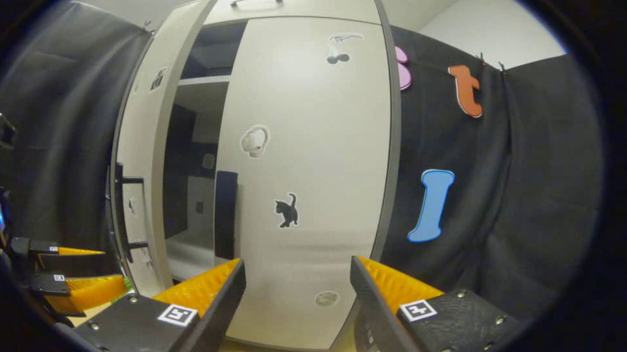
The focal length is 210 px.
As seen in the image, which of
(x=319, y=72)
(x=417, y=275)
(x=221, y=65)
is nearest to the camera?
(x=319, y=72)

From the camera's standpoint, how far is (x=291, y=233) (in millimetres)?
288

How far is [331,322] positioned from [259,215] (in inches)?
10.82

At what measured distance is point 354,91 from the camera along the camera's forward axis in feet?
0.917

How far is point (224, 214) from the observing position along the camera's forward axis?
268 mm

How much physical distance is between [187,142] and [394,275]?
0.658 meters

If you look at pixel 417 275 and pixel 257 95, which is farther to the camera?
pixel 417 275

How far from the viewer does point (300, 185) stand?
0.937 ft

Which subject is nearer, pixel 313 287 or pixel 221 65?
pixel 313 287

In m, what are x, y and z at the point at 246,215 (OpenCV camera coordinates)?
(-0.098, 0.067, 0.289)

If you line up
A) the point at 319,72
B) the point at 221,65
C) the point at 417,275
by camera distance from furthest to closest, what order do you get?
the point at 417,275
the point at 221,65
the point at 319,72

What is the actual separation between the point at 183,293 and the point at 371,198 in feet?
0.837

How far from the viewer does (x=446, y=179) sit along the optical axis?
0.608 metres

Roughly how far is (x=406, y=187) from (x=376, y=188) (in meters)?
0.408

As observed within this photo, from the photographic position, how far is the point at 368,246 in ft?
0.930

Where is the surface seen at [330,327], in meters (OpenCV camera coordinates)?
(0.042, 0.331, 0.300)

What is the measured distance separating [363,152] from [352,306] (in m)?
0.296

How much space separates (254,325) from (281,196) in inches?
12.62

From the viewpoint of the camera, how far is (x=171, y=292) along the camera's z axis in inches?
3.15

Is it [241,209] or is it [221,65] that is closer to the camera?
[241,209]

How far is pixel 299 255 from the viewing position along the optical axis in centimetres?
28.9

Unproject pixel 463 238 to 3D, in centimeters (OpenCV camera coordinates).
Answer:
(57.5, 26.4, 60.4)

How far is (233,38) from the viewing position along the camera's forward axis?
357 mm
